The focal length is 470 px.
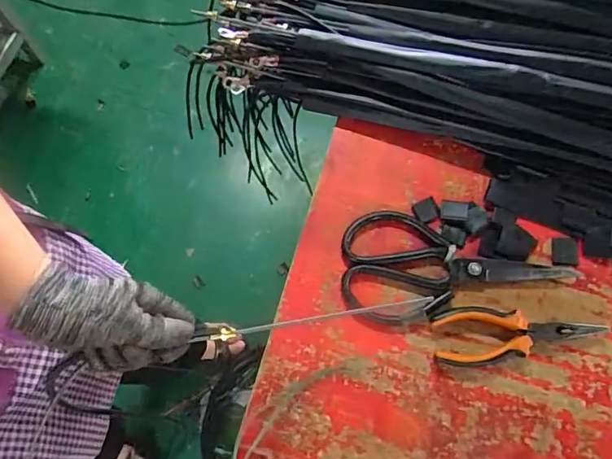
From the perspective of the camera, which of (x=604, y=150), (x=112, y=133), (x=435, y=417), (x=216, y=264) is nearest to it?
(x=435, y=417)

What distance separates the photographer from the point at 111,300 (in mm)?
324

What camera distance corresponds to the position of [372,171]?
51.2 centimetres

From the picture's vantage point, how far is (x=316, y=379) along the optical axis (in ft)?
1.443

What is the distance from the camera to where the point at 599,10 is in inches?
20.62

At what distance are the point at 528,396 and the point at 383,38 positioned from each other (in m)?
0.382

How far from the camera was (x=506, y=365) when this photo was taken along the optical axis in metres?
0.444

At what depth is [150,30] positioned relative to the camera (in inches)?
61.40

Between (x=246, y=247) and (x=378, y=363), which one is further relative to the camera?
(x=246, y=247)

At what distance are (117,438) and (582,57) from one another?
3.701 ft

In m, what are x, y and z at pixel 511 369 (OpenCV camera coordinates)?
(0.193, 0.131, 0.444)

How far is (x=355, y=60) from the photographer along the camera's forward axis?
49.2 centimetres

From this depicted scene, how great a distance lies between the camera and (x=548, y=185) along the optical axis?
0.493 m

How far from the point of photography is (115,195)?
1348 mm

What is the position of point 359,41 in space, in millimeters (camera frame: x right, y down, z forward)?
(55, -194, 488)

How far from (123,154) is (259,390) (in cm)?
115.0

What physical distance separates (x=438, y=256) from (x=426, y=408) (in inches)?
5.66

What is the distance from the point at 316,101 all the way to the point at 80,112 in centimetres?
116.8

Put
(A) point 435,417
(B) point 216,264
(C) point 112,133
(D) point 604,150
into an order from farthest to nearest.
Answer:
(C) point 112,133, (B) point 216,264, (D) point 604,150, (A) point 435,417

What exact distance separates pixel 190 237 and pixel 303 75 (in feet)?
2.894

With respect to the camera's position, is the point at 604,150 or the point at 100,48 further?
the point at 100,48

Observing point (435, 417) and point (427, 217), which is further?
point (427, 217)

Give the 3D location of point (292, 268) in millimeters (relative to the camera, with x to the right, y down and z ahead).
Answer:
(-13, 40, 474)
